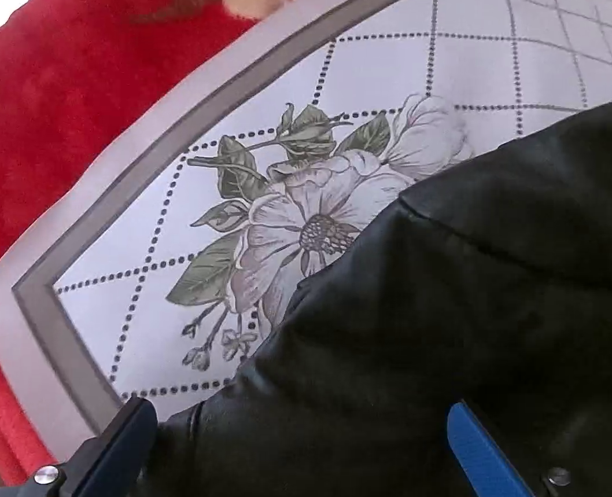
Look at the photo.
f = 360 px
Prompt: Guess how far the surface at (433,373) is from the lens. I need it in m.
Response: 0.101 meters

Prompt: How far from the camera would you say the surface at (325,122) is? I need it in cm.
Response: 14.7 centimeters

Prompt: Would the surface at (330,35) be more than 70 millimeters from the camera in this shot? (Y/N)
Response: Y

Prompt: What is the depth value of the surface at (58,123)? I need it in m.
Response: 0.163 meters

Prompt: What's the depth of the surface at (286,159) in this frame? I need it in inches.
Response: 5.6 inches

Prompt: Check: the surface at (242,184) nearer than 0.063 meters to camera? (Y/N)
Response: N

